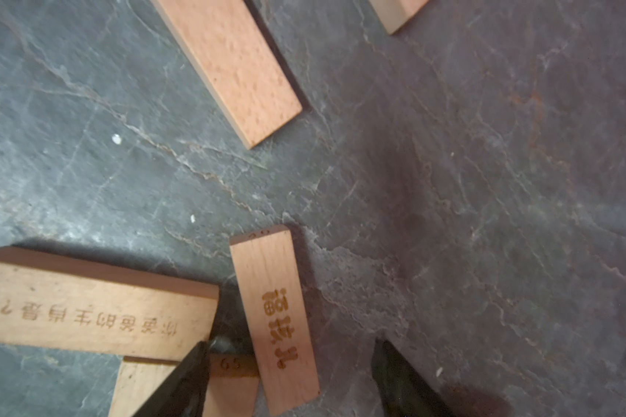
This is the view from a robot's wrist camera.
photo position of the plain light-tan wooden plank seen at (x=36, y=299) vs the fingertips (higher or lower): Higher
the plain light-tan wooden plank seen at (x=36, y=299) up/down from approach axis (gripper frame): Up 28 millimetres
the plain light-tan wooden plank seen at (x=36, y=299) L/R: Left
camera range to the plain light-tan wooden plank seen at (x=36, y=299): 83 millimetres
